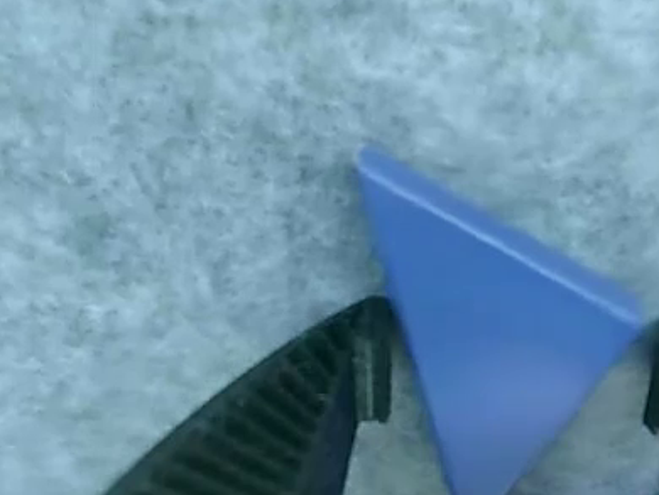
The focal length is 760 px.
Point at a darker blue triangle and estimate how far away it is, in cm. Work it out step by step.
Location: (494, 323)
Edges: (408, 343), (610, 280)
Span in pixels = √((610 - 408)² + (343 - 280)²) = 212 px
True span ≈ 3.0 cm
Depth = focal length × true span / span in pixels = 760 × 3.0 / 212 = 10.8 cm
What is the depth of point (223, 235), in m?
0.114
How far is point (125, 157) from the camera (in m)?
0.110
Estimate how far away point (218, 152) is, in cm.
10.9
